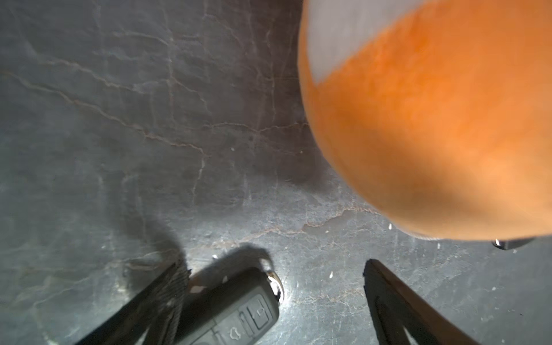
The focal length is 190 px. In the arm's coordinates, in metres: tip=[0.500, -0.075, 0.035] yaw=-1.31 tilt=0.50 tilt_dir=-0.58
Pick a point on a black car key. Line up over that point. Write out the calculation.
Black car key: at (234, 314)
Spot straight below the gripper: (265, 257)
Gap right in the picture ≈ -0.020 m
Gap up in the picture ≈ -0.013 m
Picture right, in the arm's axes = (cos(yaw), sin(yaw)) = (cos(-1.31), sin(-1.31)) = (0.258, -0.966)
Picture up, in the arm's axes = (-sin(yaw), cos(yaw)) = (0.966, 0.258)
Move = gap right * picture right + gap up * picture up = -0.020 * (0.258, -0.966) + (-0.013) * (0.966, 0.258) = (-0.018, 0.016) m
Goal = tip + move = (0.500, -0.075) + (-0.018, 0.016) = (0.482, -0.059) m
Distance to move = sqrt((-0.018)^2 + 0.016^2) = 0.024 m
Already lined up (within 0.02 m)? 0.024 >= 0.02, so no
